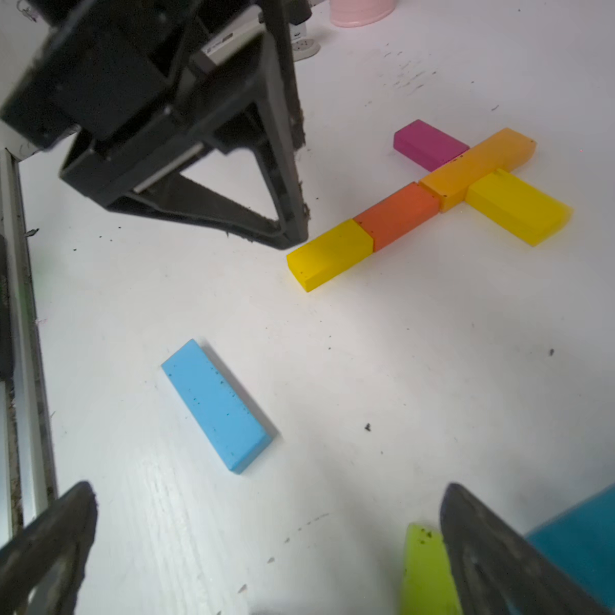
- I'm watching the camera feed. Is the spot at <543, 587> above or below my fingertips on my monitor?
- In the 2D image, the spot at <543, 587> is below the fingertips.
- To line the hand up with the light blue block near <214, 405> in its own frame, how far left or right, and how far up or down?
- It's 2.9 centimeters to the left and 6.1 centimeters down in the gripper's frame.
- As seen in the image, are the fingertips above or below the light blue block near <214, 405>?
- In the image, the fingertips are below the light blue block near <214, 405>.
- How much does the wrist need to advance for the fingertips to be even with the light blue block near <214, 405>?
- Around 10.5 centimeters forward.
